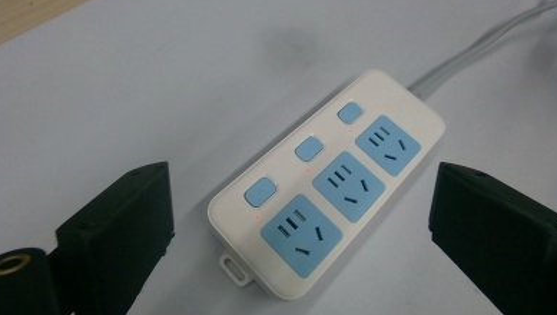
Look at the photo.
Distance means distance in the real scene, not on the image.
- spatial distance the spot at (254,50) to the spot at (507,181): 23 cm
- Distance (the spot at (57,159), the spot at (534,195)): 34 cm
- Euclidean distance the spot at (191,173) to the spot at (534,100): 31 cm
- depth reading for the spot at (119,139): 21 cm
